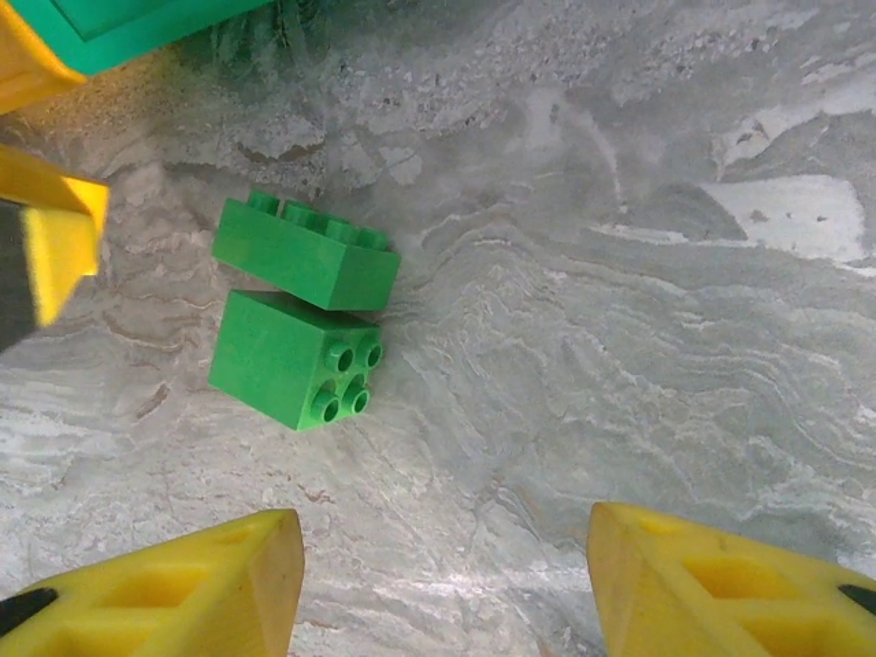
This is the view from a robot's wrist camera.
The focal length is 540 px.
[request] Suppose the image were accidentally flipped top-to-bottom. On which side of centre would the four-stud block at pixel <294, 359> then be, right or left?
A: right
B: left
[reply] B
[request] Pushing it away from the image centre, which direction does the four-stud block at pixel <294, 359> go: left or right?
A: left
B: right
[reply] A
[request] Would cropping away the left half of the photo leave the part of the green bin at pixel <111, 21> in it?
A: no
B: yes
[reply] A
